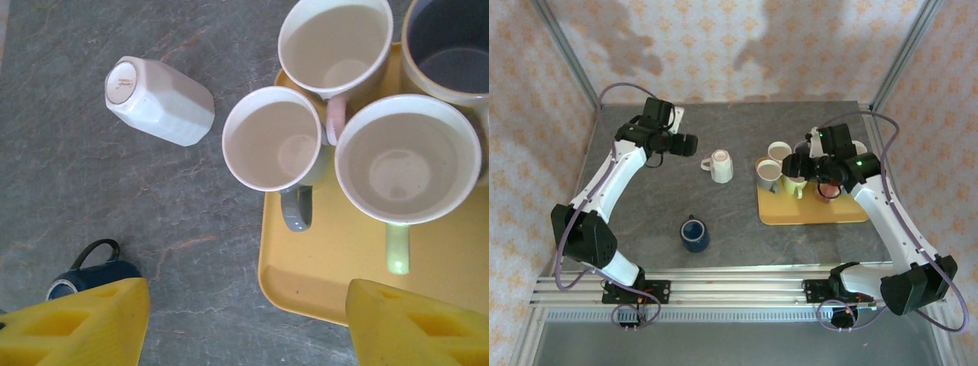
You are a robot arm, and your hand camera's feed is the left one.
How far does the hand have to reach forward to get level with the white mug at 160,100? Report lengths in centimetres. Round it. 24 centimetres
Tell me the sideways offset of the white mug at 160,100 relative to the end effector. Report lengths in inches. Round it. left: 3 inches
